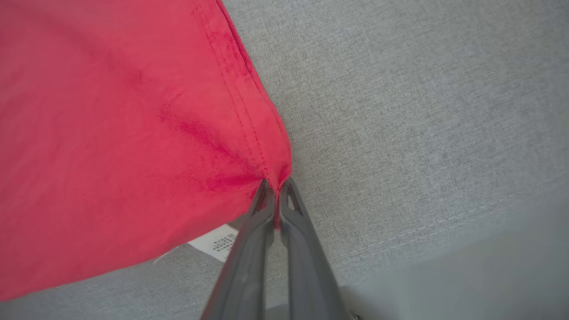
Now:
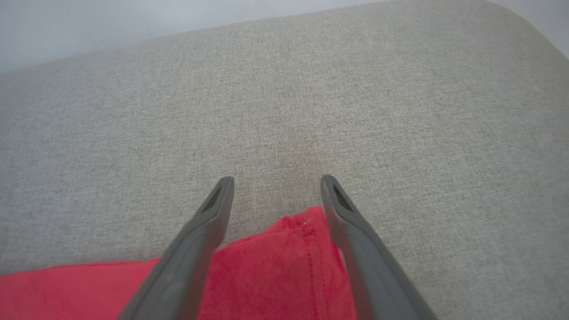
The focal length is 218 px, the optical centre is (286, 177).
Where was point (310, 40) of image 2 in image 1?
out of view
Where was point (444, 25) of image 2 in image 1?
out of view
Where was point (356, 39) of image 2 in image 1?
out of view
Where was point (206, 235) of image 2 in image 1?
on the gripper
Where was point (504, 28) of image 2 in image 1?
out of view
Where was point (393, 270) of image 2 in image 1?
on the gripper
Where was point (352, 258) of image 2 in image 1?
on the gripper
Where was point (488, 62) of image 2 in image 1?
out of view
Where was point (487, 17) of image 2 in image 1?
out of view
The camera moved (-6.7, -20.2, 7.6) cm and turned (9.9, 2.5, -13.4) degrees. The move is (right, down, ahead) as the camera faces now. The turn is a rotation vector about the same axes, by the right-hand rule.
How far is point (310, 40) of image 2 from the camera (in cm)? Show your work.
In image 1: out of view, so can't triangulate
Estimated depth ≈ 19.4 cm
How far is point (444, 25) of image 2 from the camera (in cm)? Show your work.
In image 1: out of view, so can't triangulate
Estimated depth ≈ 20.5 cm
